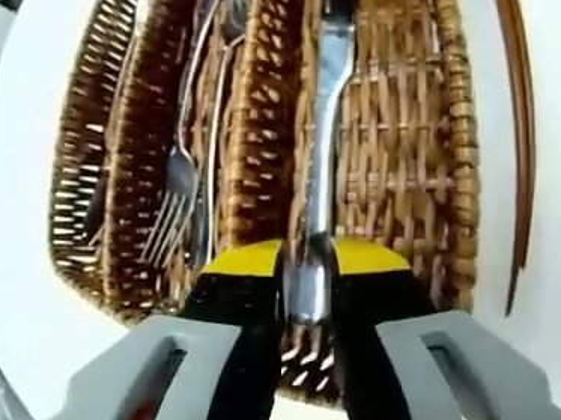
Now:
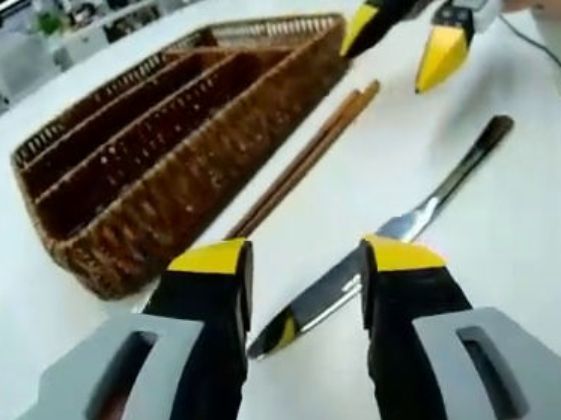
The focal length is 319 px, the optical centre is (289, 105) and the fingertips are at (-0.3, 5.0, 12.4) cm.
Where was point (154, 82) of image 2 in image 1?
[155, 17]
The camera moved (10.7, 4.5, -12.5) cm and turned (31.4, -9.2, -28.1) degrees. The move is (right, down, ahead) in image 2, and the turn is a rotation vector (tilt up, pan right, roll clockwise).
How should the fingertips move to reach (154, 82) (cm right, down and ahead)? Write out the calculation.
Same point in image 1: (155, 17)
Lens distortion: too large to triangulate
Depth: about 32.9 cm
Right of the camera: about -14.9 cm
Down from the camera: about -2.6 cm
Offset = (right, down, depth) - fingertips = (-14.9, -2.6, 32.9) - (-0.3, 5.0, 12.4) = (-14.6, -7.6, 20.5) cm
Is that point where the fingertips would close? no
